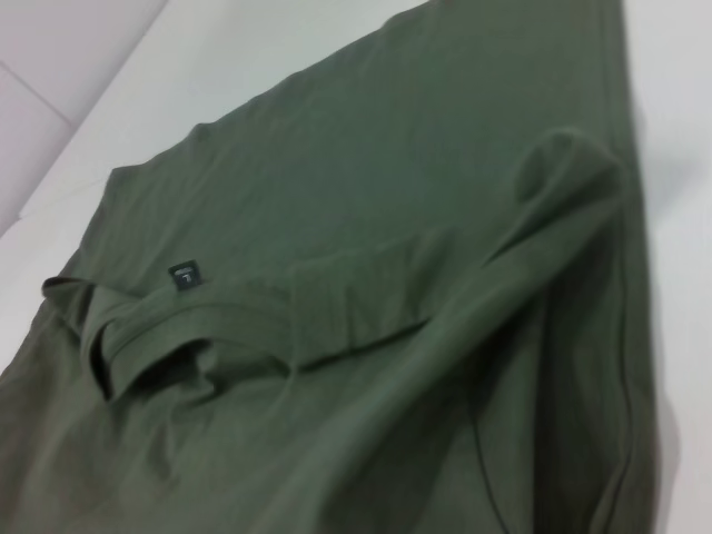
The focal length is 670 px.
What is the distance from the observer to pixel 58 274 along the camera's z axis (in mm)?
624

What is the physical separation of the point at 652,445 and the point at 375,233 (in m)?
0.189

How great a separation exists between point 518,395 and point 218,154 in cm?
39.6

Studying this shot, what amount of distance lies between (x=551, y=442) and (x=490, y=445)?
21 mm

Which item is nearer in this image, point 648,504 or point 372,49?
point 648,504

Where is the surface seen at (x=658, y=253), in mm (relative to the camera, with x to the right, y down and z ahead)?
(106, -6, 245)

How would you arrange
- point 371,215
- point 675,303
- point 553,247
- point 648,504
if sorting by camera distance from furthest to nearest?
point 371,215, point 553,247, point 675,303, point 648,504

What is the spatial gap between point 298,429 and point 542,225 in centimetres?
13.7

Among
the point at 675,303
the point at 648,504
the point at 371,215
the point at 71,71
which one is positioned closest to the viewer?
the point at 648,504

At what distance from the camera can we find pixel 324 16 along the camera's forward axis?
0.639m

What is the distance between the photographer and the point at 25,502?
0.404 metres

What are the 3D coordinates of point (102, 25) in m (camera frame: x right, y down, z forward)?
(-0.411, -0.389, 1.080)

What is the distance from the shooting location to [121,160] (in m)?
0.770

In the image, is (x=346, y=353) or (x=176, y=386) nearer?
(x=346, y=353)

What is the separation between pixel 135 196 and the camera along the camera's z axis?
2.004 ft

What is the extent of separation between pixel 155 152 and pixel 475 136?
451mm

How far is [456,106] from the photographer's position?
386 millimetres

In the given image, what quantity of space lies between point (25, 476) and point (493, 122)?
1.161 ft

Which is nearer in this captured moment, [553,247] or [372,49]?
[553,247]

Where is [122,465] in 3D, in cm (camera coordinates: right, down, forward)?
(-12.8, 10.5, 36.4)

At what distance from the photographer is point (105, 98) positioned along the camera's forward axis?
1.041 metres

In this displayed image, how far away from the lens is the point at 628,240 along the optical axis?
0.839 ft

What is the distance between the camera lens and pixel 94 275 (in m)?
0.553
